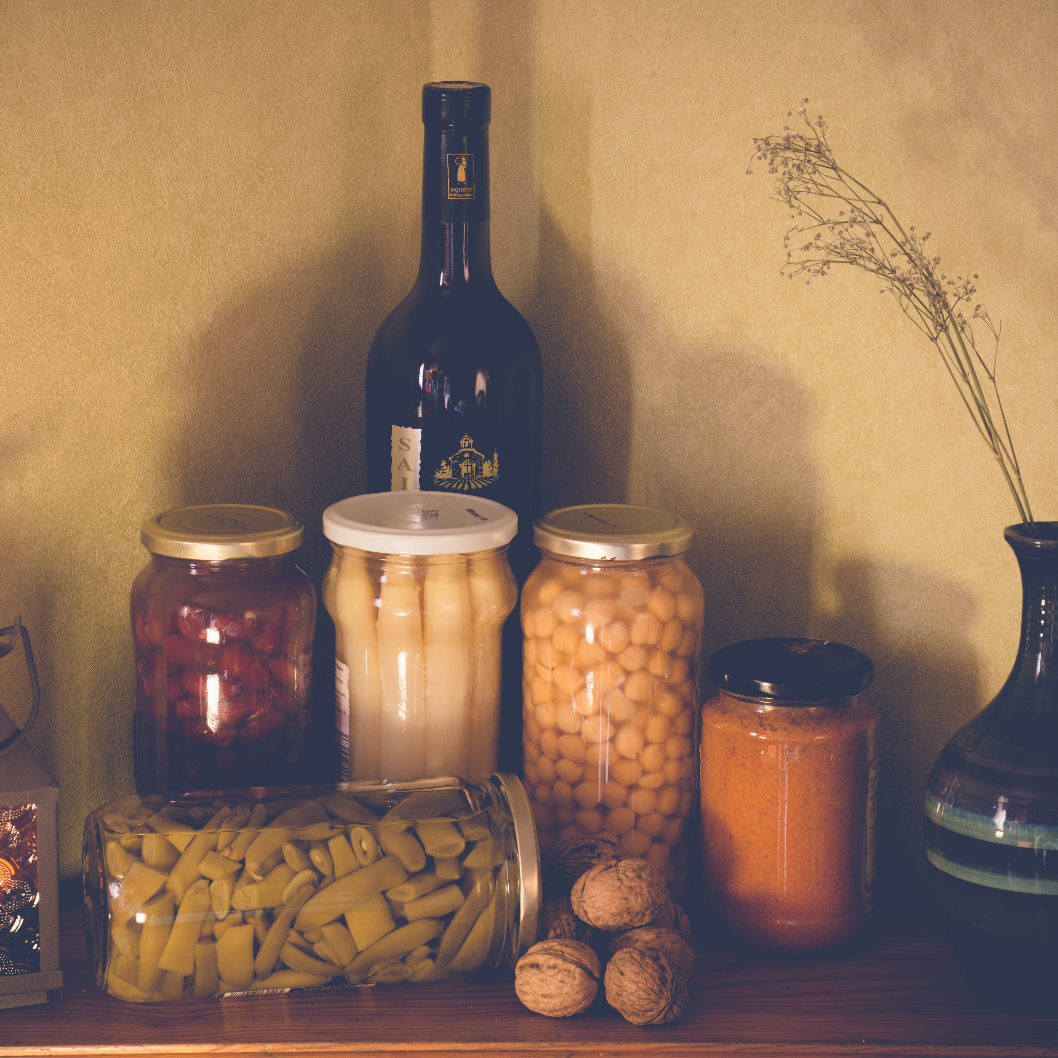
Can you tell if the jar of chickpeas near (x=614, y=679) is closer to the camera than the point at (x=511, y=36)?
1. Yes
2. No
1.
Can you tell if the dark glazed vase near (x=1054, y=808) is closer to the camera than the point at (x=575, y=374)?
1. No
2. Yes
2.
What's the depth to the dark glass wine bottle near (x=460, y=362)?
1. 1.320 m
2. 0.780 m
2.
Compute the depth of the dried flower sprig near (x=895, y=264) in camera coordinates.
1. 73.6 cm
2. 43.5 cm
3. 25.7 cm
1.
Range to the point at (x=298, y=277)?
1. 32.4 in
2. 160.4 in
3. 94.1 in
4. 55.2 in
1.
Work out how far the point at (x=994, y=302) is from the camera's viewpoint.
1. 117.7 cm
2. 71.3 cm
2.
